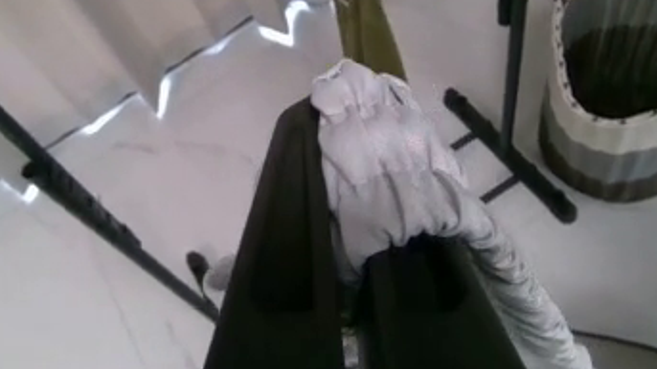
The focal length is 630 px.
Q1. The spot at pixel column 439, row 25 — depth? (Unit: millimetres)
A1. 1616 mm

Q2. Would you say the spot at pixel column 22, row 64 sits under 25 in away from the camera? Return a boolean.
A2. false

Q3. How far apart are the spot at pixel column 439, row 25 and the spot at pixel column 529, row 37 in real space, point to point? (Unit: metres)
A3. 0.222 m

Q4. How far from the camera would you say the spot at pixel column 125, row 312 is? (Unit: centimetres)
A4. 139.8 cm

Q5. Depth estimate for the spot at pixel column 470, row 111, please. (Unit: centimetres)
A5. 145.8 cm

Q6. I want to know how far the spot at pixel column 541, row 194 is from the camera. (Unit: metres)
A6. 1.348 m

